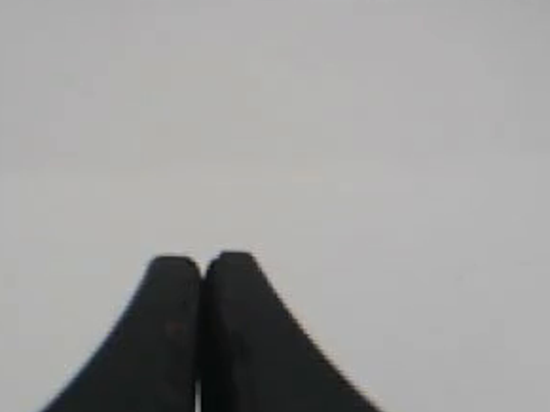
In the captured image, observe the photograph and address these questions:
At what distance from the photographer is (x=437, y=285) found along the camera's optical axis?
0.434 meters

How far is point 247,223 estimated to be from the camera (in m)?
0.462

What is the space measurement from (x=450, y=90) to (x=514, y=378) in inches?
9.69

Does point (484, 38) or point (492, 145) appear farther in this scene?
point (484, 38)

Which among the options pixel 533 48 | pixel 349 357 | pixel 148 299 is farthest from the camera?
pixel 533 48

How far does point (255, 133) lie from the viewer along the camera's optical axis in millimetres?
531

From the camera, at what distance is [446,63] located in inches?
24.52

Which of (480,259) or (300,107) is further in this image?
(300,107)

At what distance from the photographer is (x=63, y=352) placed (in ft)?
1.252

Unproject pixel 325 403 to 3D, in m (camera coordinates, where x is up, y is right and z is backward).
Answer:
(-0.017, 0.004, -0.083)

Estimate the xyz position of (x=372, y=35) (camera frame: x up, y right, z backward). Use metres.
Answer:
(0.119, 0.068, -0.652)

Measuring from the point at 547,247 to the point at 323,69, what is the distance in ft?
0.660

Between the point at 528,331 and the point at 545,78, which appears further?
the point at 545,78

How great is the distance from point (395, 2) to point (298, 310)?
359 millimetres

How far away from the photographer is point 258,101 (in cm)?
56.3

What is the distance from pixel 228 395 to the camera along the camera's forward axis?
8.8 cm

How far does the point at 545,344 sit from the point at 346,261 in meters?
0.091

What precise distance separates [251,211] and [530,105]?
0.694 ft

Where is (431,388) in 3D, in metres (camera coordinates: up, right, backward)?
(-0.070, 0.060, -0.382)

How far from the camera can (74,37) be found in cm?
62.1

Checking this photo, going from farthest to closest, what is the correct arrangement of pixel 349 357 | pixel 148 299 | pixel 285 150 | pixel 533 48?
pixel 533 48 → pixel 285 150 → pixel 349 357 → pixel 148 299

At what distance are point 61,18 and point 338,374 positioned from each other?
598 millimetres

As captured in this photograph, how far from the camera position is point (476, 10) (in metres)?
0.697
